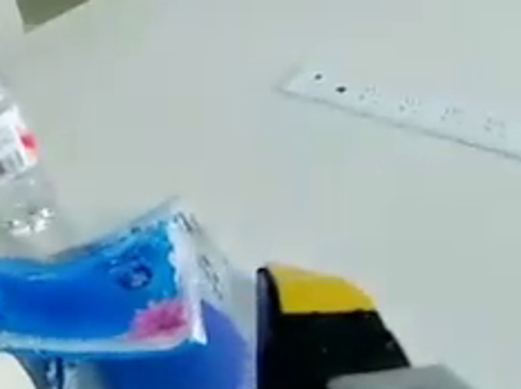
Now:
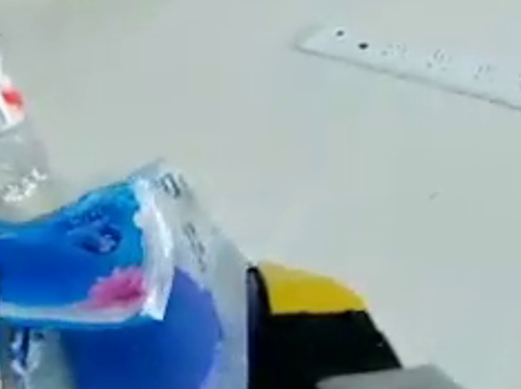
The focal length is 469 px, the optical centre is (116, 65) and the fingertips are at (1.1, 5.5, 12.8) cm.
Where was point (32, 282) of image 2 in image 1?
[74, 317]
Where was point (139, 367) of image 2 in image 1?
[180, 386]
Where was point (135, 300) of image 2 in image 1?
[178, 329]
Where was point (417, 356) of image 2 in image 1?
[424, 358]
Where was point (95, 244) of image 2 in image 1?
[128, 280]
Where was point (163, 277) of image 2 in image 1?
[200, 307]
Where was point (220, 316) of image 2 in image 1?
[241, 338]
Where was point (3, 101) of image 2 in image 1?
[21, 145]
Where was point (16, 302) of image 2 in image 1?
[69, 338]
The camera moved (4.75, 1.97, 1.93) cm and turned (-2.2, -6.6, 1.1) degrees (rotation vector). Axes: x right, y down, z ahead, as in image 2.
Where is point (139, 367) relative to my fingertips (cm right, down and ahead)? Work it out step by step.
In image 1: (180, 386)
Lens distortion: too large to triangulate
Depth by eye ≈ 18.4 cm
Right of the camera ≈ 1.1 cm
Down from the camera ≈ 13.9 cm
Offset = (right, down, depth) − fingertips = (1.1, 13.9, 18.4) − (1.1, 5.5, 12.8) = (0.0, 8.4, 5.6) cm
Is that point where the fingertips would close? no
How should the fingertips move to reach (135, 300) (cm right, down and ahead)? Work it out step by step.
In image 1: (178, 329)
Lens distortion: too large to triangulate
Depth by eye ≈ 17.7 cm
Right of the camera ≈ 0.8 cm
Down from the camera ≈ 9.7 cm
Offset = (right, down, depth) − fingertips = (0.8, 9.7, 17.7) − (1.1, 5.5, 12.8) = (-0.3, 4.2, 4.9) cm
Is that point where the fingertips would close? no
